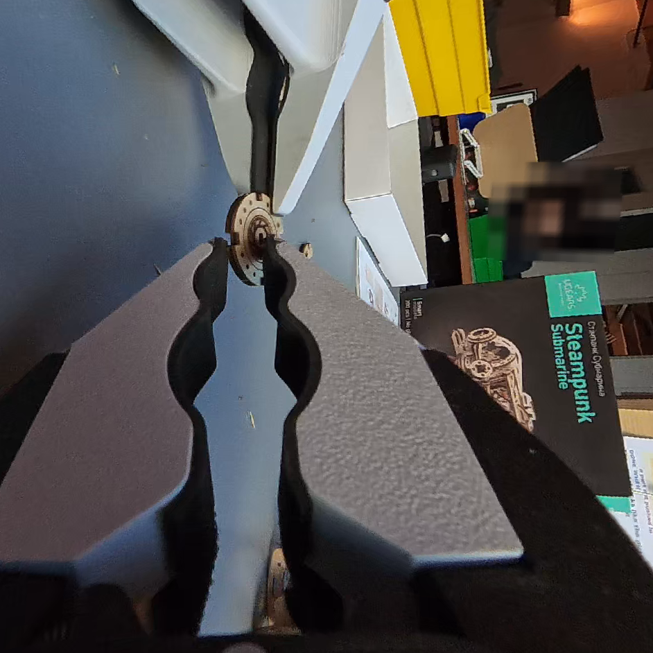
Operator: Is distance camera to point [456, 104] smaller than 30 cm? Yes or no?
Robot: no
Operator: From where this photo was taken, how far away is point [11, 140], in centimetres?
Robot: 11.1 cm.
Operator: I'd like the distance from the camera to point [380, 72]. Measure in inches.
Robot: It's about 15.9 in away.
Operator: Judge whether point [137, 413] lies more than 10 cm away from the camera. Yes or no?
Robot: no
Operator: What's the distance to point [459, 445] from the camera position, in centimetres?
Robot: Roughly 8.3 cm.
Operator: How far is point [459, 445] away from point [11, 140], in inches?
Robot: About 4.2 in.
